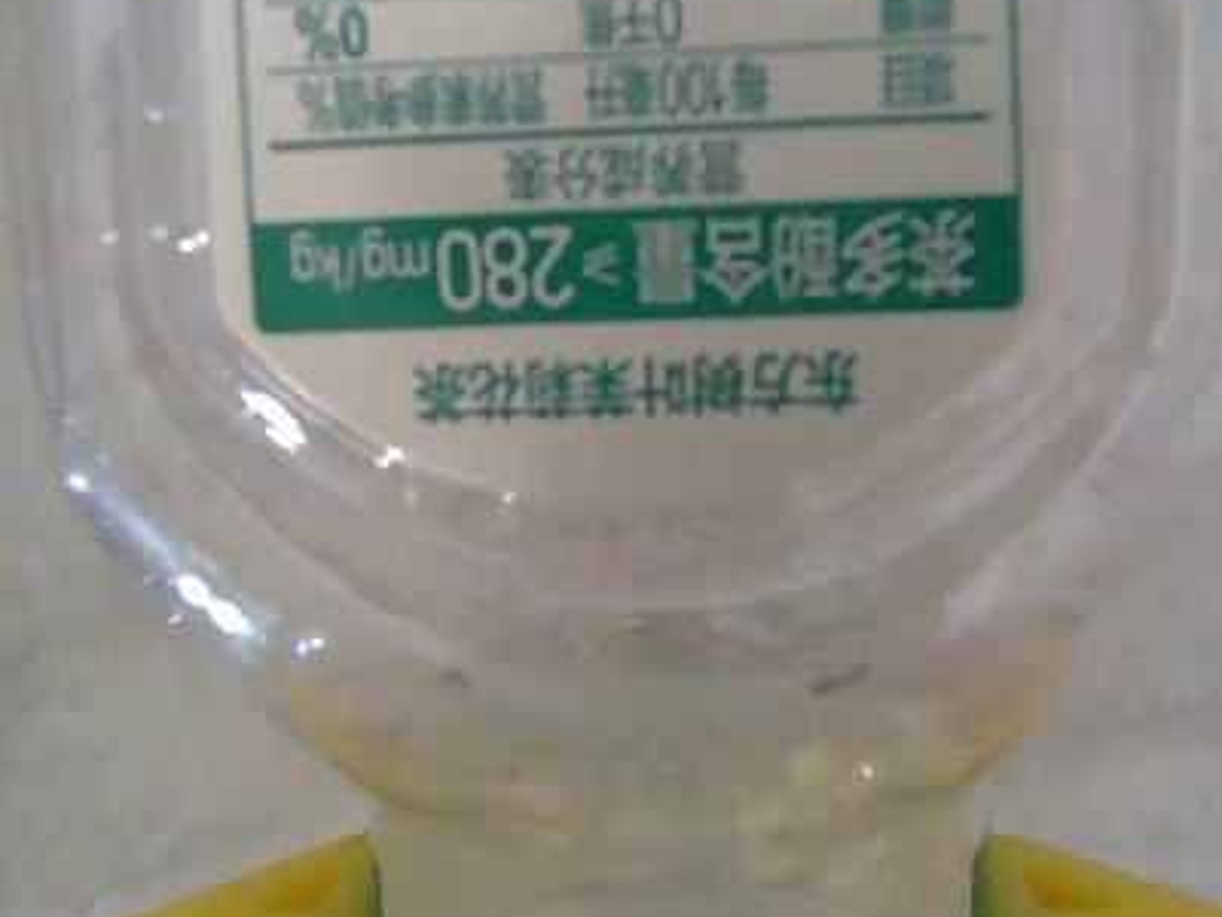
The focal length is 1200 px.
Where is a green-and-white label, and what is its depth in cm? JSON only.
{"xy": [609, 13], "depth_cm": 6.0}
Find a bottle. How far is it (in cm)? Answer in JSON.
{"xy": [652, 215], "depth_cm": 6.1}
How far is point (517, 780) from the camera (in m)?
0.068
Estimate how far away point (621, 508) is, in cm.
6.5
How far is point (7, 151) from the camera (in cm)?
14.1
